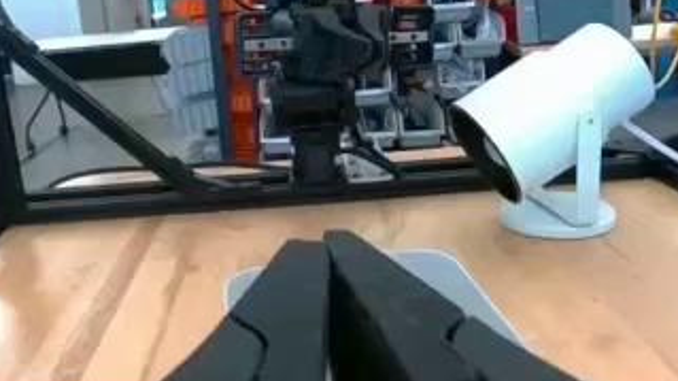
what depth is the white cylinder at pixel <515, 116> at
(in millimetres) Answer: Depth: 592 mm.
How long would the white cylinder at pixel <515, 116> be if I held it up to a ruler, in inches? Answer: I'd say 6.5 in.
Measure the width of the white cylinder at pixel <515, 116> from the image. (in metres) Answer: It's about 0.086 m across.
